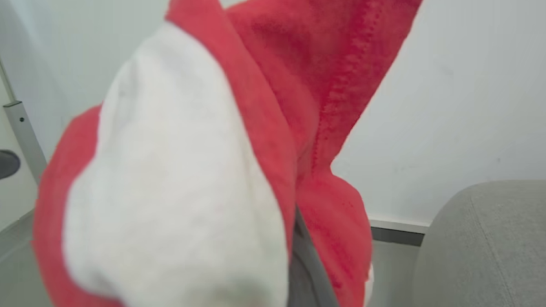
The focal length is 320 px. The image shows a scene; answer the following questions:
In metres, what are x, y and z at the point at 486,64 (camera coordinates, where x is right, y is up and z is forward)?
(0.390, 0.164, 0.585)

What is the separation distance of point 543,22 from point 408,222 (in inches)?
18.67

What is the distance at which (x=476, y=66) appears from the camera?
59.1cm

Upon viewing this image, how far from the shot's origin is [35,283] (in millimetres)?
747

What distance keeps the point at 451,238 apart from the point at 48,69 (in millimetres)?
1077

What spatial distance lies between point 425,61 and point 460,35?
7.0 centimetres

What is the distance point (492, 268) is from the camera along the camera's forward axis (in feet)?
1.056

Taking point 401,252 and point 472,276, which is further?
point 401,252

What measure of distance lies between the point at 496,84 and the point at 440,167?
194mm

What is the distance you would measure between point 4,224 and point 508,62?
121.3 cm

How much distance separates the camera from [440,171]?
69.6cm

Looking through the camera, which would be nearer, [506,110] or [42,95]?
[506,110]

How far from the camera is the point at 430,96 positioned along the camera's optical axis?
0.638 m

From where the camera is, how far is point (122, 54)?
31.88 inches

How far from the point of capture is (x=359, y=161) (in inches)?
29.27

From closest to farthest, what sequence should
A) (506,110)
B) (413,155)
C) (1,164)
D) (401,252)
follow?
(1,164), (506,110), (413,155), (401,252)

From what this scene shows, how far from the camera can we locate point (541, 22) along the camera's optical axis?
53.3 cm

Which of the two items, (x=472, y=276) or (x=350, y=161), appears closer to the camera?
(x=472, y=276)

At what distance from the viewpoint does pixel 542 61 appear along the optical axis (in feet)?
1.823

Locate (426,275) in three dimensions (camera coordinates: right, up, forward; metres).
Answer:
(0.226, -0.179, 0.461)

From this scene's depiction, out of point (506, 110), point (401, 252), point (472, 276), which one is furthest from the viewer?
point (401, 252)

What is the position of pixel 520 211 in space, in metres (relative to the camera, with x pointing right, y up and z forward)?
(0.292, -0.068, 0.368)

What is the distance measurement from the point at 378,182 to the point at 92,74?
31.89 inches
